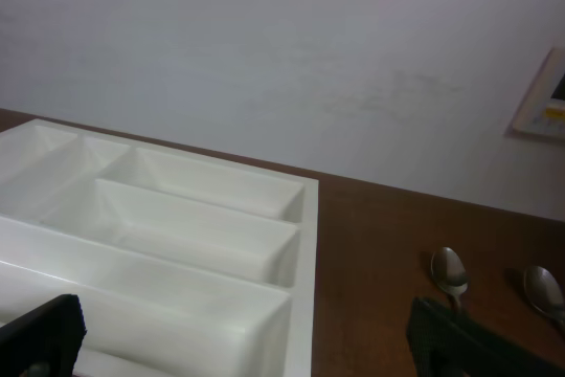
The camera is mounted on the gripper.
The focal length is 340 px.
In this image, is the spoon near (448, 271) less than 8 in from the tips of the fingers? No.
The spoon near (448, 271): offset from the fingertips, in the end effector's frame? Right 9.3 in, then down 7.0 in, then forward 9.5 in.
